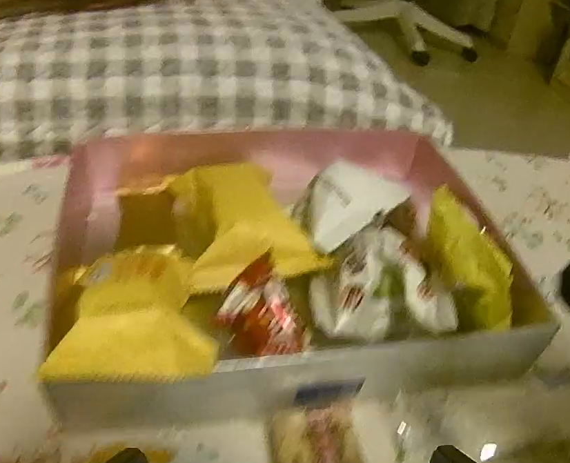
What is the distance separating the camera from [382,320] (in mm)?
239

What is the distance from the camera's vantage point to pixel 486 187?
427mm

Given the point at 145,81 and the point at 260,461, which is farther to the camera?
the point at 145,81

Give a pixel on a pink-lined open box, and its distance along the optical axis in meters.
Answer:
(124,179), 0.352 meters

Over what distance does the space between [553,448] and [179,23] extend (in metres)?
0.438

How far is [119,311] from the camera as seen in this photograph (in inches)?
7.64

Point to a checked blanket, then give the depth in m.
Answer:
(83,62), 0.387 m

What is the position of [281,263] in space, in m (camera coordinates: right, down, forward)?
(-0.002, 0.017, 0.269)

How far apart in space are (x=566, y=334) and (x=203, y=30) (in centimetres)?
37.9

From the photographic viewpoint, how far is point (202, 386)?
205mm

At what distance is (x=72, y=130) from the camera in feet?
1.275

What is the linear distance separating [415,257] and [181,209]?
0.154m

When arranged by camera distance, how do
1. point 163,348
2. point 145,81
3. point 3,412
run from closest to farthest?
point 163,348, point 3,412, point 145,81

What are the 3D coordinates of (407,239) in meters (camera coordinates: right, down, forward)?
(0.064, 0.003, 0.267)

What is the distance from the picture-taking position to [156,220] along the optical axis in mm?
315

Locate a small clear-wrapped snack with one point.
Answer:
[314,448]

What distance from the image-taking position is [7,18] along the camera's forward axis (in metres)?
0.453

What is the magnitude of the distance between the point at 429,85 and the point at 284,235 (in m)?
1.416

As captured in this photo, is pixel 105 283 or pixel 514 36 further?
pixel 514 36

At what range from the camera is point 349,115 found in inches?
17.54
